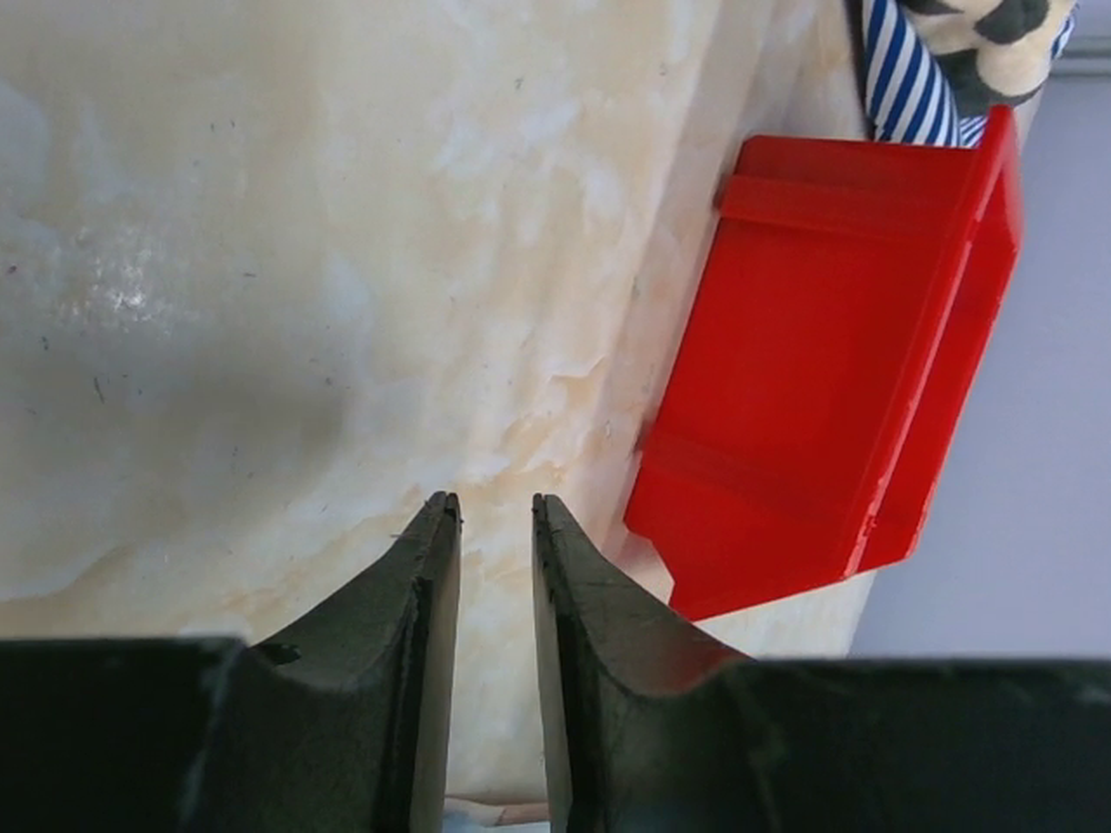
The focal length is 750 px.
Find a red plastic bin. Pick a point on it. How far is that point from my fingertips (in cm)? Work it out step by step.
Where the fingertips would meet: pixel (494, 514), depth ≈ 14.9 cm
Red plastic bin: pixel (863, 252), depth ≈ 22.6 cm
Ahead = object depth - fingertip depth = 22.6 - 14.9 = 7.7 cm
Right of the fingertips ≈ 11.2 cm
Down from the fingertips ≈ -6.9 cm
Straight-line distance = sqrt(ahead^2 + right^2 + down^2) = sqrt(7.7^2 + 11.2^2 + (-6.9)^2) = 15.2 cm
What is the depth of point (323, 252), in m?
0.14
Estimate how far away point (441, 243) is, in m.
0.17
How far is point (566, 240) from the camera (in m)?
0.20
